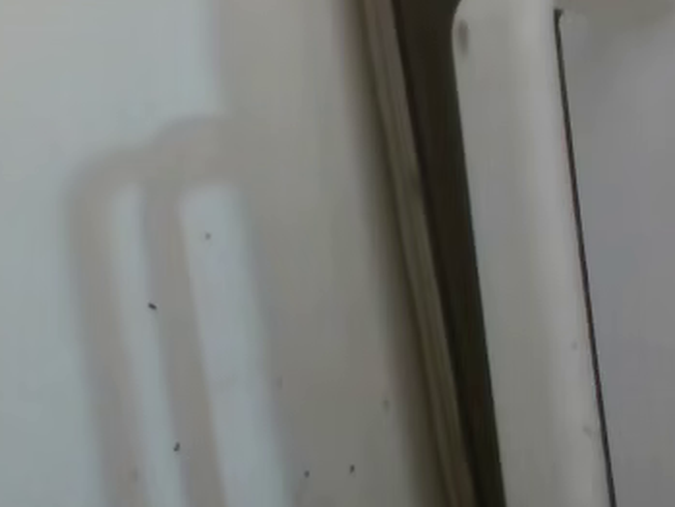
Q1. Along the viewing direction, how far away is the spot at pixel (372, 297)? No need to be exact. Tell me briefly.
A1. The camera sees the spot at pixel (372, 297) at a depth of 189 millimeters.

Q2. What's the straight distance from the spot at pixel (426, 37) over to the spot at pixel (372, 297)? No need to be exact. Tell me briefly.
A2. Straight-line distance, the spot at pixel (426, 37) to the spot at pixel (372, 297): 42 millimeters.

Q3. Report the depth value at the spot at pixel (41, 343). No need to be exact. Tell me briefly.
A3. Looking through the camera, the spot at pixel (41, 343) is about 151 millimeters away.

